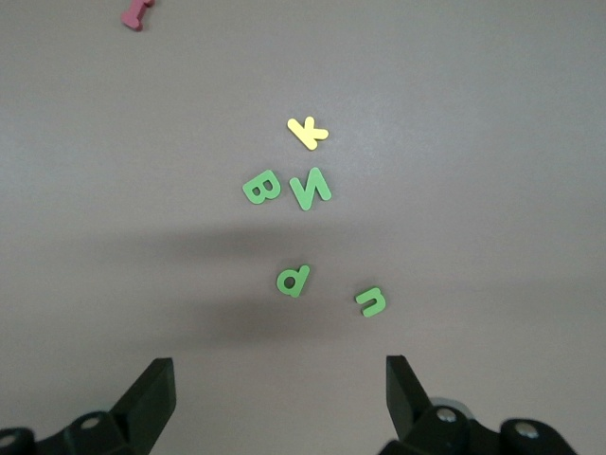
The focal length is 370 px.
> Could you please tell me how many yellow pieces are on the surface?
Just one
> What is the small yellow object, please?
A letter K
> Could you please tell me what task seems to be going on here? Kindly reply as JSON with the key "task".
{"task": "picking up or arranging letter pieces on a flat surface"}
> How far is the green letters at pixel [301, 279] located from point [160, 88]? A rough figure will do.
Best guess: 213 mm.
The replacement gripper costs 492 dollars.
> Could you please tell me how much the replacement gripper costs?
The replacement gripper costs 492 dollars.
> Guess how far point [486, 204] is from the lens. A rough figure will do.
336 mm.
